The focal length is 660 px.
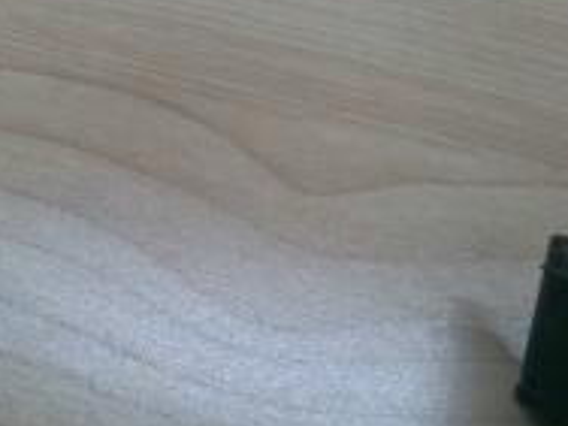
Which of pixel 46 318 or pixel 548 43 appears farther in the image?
pixel 548 43

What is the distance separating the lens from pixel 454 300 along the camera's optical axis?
11.1 cm

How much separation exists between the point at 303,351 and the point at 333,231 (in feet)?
0.070

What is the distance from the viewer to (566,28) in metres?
0.141

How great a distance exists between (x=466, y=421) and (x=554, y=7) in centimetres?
8.6

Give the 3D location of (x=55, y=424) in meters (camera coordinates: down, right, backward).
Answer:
(0.031, -0.033, -0.090)

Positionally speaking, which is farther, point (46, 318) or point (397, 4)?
point (397, 4)

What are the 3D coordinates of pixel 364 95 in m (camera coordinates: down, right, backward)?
(-0.021, 0.014, -0.125)

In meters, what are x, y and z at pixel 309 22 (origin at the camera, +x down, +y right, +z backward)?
(-0.037, 0.004, -0.131)

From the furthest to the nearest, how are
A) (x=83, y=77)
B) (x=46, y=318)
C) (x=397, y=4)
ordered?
(x=397, y=4), (x=83, y=77), (x=46, y=318)

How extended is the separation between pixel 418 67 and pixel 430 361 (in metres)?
0.055

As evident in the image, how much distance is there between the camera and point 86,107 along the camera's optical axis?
11.3 centimetres

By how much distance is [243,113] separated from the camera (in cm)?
11.9

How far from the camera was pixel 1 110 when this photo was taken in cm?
11.0

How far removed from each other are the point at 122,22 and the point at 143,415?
7.3 centimetres

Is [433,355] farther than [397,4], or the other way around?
[397,4]

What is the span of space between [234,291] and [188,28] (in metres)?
0.053

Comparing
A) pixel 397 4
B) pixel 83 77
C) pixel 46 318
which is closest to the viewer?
pixel 46 318

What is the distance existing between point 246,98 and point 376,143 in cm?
2.4

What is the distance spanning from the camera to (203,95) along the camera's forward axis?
0.119 m

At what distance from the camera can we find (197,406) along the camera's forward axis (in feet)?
0.313

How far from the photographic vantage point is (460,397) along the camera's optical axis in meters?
0.104

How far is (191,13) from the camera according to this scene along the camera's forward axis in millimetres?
127
